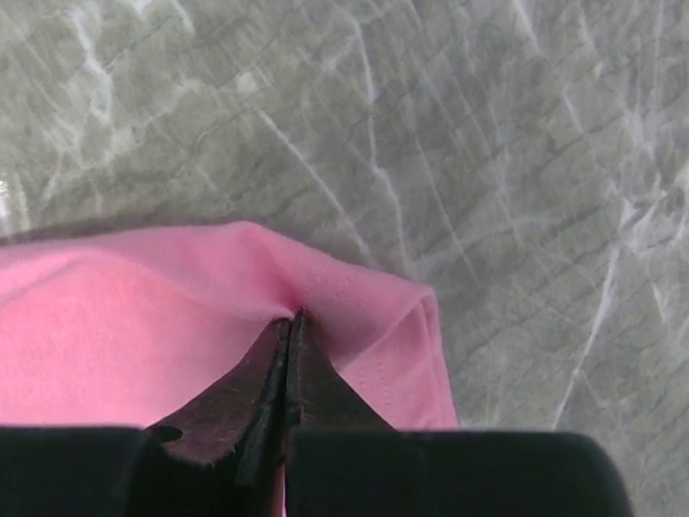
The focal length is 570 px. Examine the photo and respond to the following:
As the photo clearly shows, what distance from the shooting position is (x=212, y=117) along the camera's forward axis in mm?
137

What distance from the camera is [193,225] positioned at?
0.142 metres

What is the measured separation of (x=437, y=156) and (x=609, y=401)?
11.2 centimetres

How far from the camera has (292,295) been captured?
0.517 ft

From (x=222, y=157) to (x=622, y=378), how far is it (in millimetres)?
156

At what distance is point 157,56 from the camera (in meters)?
0.130

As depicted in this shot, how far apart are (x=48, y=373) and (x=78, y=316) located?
1.8 cm

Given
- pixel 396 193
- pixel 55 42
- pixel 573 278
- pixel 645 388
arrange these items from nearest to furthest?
pixel 55 42 < pixel 396 193 < pixel 573 278 < pixel 645 388

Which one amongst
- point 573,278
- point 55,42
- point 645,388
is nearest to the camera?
point 55,42

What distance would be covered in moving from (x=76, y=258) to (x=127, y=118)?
0.120ft

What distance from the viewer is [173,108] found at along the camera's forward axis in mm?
134

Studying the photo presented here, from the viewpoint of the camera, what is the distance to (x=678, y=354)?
0.207 meters

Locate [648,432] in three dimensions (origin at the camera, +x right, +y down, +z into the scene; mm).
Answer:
(111, 64, 212)

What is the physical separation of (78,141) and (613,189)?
0.155 metres

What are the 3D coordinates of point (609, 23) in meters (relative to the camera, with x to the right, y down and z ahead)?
(0.076, -0.067, 0.166)

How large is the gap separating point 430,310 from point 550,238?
0.145 ft

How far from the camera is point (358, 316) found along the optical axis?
6.47 inches

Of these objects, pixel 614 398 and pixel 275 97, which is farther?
pixel 614 398

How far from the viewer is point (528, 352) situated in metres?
0.186

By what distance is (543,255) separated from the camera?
0.586 ft

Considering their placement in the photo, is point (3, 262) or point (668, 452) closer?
point (3, 262)

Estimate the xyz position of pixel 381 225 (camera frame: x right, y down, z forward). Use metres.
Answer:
(0.010, -0.009, 0.159)
